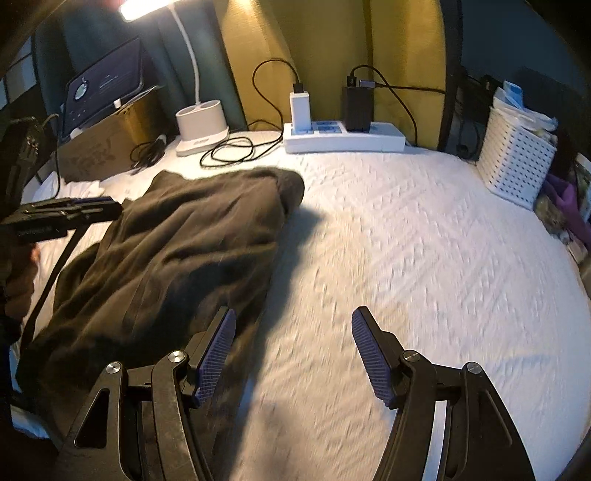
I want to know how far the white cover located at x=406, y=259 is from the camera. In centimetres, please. The depth is 18.1 cm.
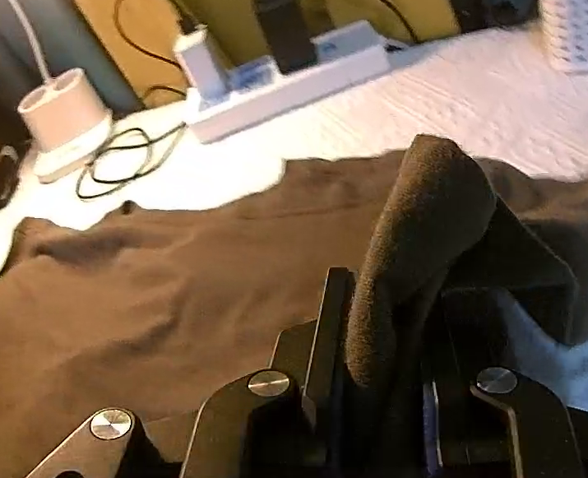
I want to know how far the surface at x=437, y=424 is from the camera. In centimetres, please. The depth is 7.4 cm.
